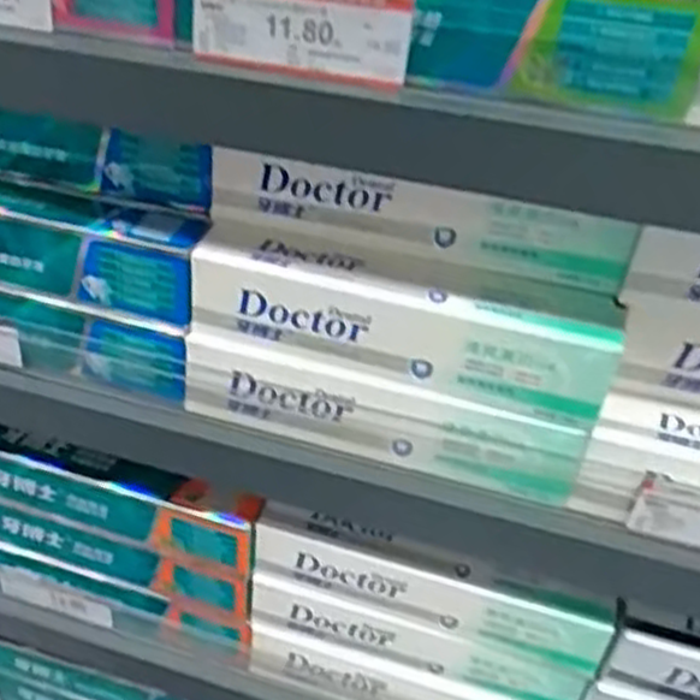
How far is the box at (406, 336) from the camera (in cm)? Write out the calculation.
Endpoints: (190, 260), (617, 366)
True span ≈ 24.6 cm
Span in pixels = √((617 − 190)² + (366 − 260)²) = 440 px
Focal length ≈ 910 px
Distance = focal length × true span / span in pixels = 910 × 24.6 / 440 = 50.9 cm
